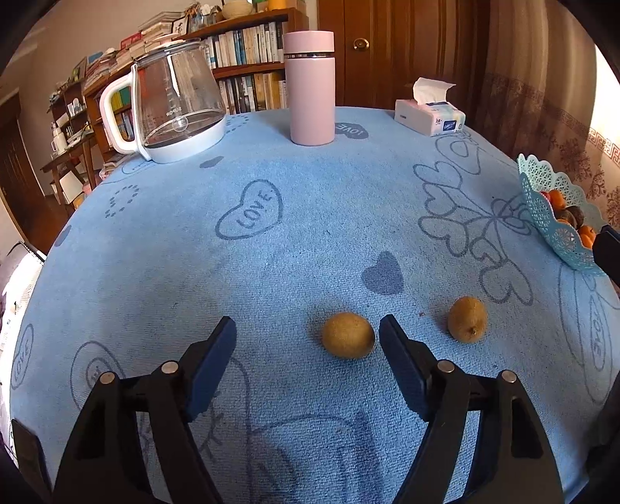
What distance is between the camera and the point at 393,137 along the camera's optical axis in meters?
0.324

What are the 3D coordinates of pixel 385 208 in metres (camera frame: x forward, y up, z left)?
(0.207, 0.043, -0.071)

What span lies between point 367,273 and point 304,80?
243 millimetres

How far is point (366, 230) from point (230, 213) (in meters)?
0.121

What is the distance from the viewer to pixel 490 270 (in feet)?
0.511

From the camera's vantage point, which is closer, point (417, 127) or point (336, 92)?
point (417, 127)

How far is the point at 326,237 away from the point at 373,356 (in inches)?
3.83

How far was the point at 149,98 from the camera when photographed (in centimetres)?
23.6

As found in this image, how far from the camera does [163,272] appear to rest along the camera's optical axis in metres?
0.163

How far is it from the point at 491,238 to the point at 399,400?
0.175 m

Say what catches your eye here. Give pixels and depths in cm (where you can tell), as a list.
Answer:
- tissue pack [428,116]: 32.0 cm
- pink flask [310,89]: 24.5 cm
- glass kettle [174,105]
- basket [543,202]

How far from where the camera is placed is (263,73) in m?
0.824

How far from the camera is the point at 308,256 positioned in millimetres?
173

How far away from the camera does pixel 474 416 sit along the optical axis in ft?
0.288

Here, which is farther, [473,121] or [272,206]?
[473,121]

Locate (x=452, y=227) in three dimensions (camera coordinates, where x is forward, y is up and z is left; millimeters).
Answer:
(190, 26, -134)

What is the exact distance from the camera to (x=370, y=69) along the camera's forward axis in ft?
2.810

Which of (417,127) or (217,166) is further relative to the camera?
(417,127)
